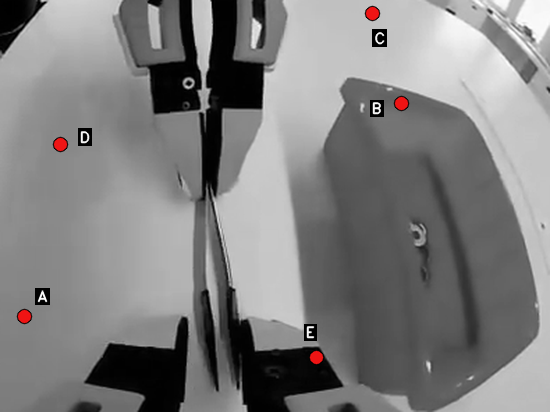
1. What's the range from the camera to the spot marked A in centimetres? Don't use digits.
Ten centimetres
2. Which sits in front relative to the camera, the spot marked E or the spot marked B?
The spot marked E
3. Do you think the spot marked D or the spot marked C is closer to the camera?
The spot marked D
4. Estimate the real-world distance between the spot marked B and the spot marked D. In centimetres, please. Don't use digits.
Twenty-two centimetres
